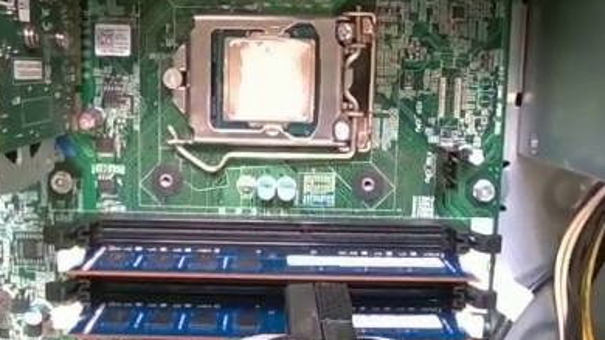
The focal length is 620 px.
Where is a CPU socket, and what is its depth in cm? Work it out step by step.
Position in the image: (276, 86)
Opposite edges: (171, 94), (373, 90)
Apparent size = sqrt((373 - 171)^2 + (94 - 90)^2) = 202 px
True size: about 7.3 cm
Depth = focal length * true size / apparent size = 620 * 7.3 / 202 = 22.4 cm
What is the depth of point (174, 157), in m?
0.227
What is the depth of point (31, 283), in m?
0.234
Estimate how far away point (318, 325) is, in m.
0.145
